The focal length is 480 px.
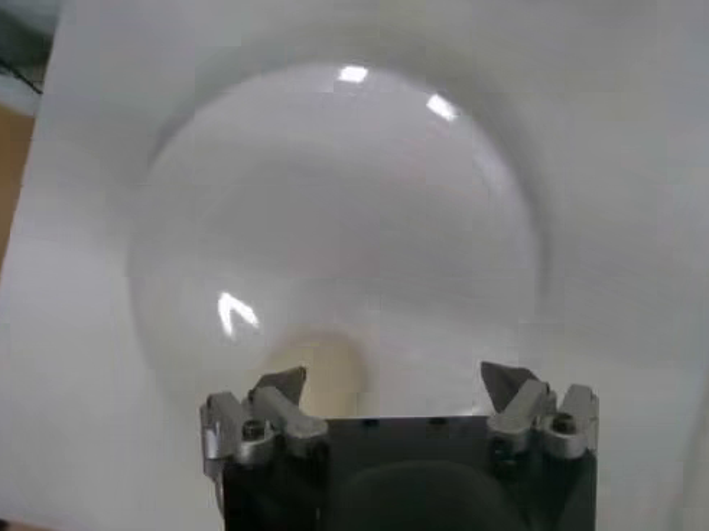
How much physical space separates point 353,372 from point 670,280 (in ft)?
0.91

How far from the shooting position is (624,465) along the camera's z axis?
1.296 ft

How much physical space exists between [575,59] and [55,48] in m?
0.41

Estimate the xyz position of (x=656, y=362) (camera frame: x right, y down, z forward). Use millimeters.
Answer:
(258, 83, 390)

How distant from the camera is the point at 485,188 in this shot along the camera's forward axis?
0.37 metres

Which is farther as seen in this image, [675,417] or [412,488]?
[675,417]

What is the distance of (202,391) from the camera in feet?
1.26

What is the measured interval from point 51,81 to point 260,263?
210 millimetres

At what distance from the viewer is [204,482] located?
0.39m

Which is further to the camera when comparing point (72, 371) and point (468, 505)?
point (72, 371)

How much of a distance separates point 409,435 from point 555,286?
279 millimetres

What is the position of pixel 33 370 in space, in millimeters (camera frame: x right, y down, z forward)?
(-250, 82, 388)

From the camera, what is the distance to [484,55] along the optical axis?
37.9cm

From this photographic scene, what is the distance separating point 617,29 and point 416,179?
208 millimetres

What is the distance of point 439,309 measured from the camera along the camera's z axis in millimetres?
382

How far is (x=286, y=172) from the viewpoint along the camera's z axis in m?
0.38

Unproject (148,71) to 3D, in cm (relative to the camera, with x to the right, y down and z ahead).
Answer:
(-15.9, -15.0, 38.0)

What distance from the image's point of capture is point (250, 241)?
379 millimetres

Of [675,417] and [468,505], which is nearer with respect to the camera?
[468,505]

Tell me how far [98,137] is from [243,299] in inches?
6.55

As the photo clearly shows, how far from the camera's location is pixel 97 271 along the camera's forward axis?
38.5 centimetres
